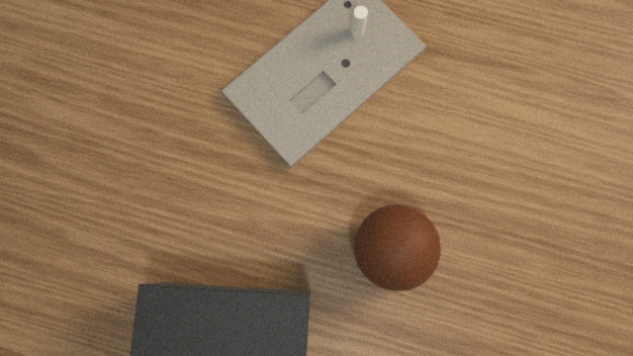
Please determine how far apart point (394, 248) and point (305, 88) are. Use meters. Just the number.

0.14

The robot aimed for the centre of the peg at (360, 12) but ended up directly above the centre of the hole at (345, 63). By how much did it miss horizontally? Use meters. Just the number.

0.03

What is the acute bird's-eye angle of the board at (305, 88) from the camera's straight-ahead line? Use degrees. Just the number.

47

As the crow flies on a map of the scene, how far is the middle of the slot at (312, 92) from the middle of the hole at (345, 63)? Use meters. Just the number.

0.03

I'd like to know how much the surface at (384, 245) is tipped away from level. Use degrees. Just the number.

24

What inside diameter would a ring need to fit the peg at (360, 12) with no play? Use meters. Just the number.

0.01

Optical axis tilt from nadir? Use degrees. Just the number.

10

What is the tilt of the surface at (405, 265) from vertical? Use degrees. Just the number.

65

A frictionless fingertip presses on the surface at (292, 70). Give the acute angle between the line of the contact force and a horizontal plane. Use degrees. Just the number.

90

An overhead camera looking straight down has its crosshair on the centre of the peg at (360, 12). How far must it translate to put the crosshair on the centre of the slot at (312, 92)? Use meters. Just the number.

0.06

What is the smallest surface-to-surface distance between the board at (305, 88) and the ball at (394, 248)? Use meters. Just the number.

0.07

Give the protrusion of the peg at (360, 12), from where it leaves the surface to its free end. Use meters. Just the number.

0.03

